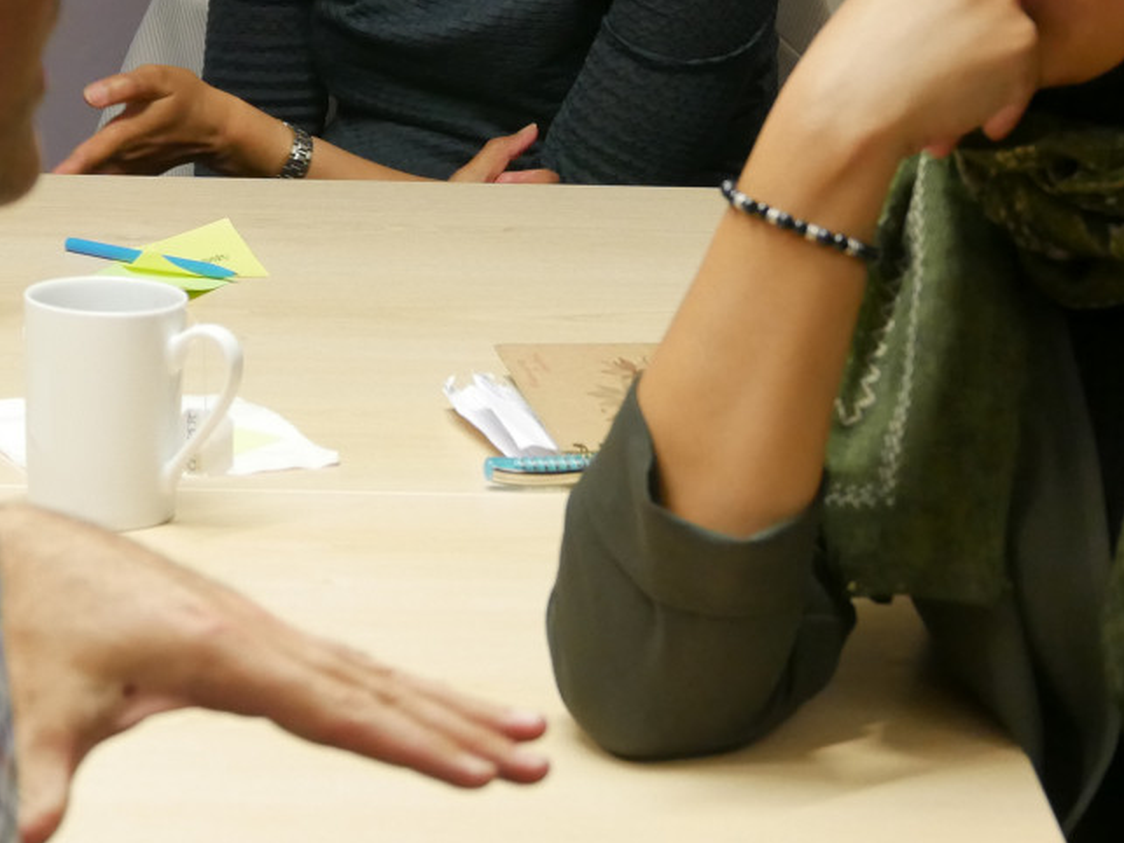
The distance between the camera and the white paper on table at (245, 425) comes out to one hundred eighty-seven centimetres.
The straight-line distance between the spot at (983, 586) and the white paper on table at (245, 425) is thirty-seven centimetres.
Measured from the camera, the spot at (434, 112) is two hundred sixty-six centimetres away.
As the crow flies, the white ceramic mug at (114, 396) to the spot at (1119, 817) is forty-three centimetres.
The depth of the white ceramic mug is one hundred seventy-five centimetres.
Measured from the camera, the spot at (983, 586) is one hundred sixty-four centimetres away.
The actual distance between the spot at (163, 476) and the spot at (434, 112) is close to ninety-two centimetres.
